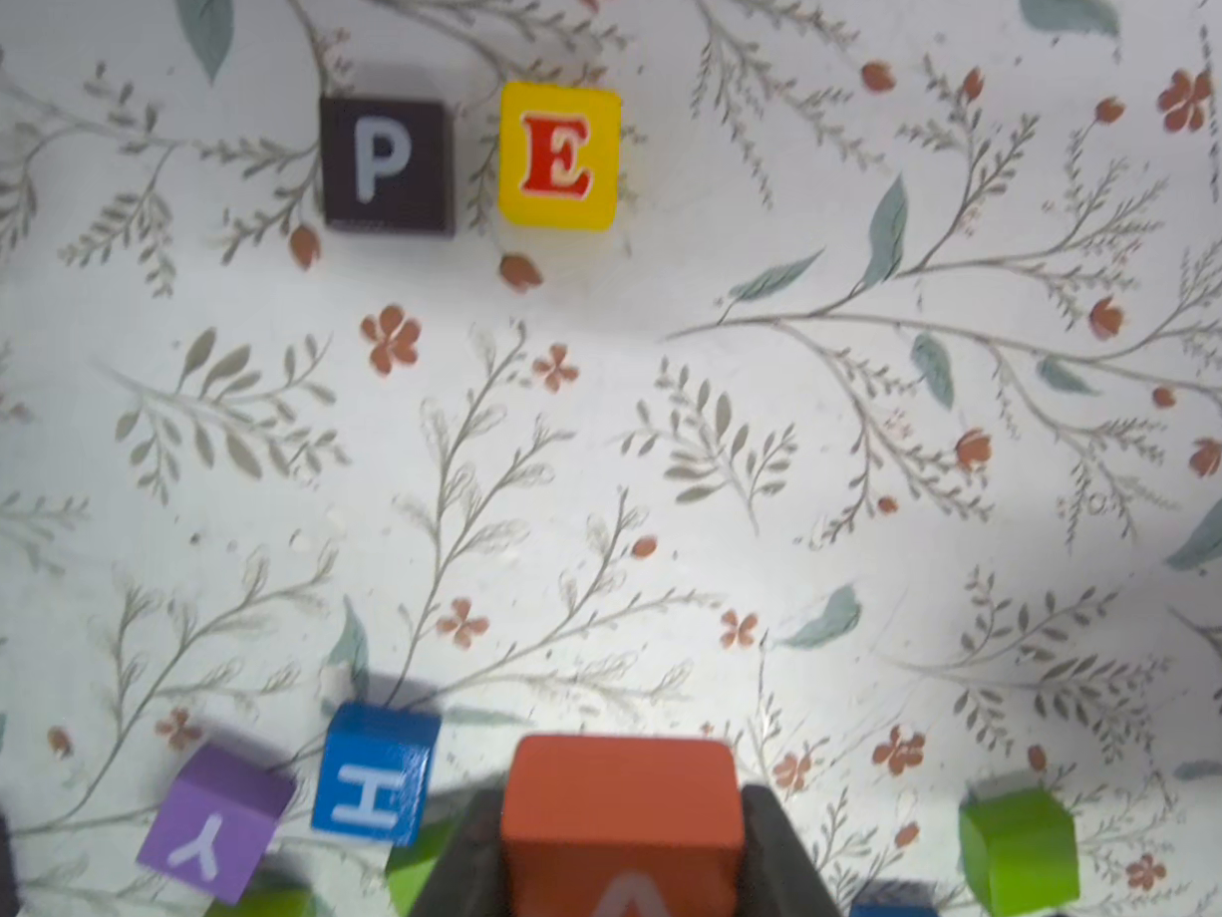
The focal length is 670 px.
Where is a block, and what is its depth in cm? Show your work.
Pixel: (621, 825)
Edges: (506, 860), (737, 870)
Apparent size = sqrt((737 - 506)^2 + (870 - 860)^2) = 231 px
Actual size: about 2.8 cm
Distance = focal length * actual size / apparent size = 670 * 2.8 / 231 = 8.1 cm
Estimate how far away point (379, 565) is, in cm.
19.4
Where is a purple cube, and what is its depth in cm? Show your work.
Pixel: (222, 808)
Edges: (166, 798), (268, 845)
Apparent size = sqrt((268 - 166)^2 + (845 - 798)^2) = 112 px
Actual size: about 3.0 cm
Distance = focal length * actual size / apparent size = 670 * 3.0 / 112 = 17.9 cm
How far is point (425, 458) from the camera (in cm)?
19.1
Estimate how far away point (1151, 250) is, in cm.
19.9
